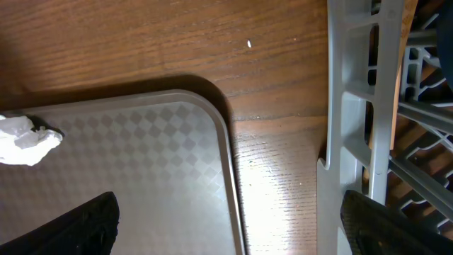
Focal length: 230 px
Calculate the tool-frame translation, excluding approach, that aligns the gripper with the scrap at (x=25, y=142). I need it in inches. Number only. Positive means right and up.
-8.7, -1.9
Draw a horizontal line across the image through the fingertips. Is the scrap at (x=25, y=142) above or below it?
above
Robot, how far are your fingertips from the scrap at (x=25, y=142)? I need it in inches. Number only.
10.7
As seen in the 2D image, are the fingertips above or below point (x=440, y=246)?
above
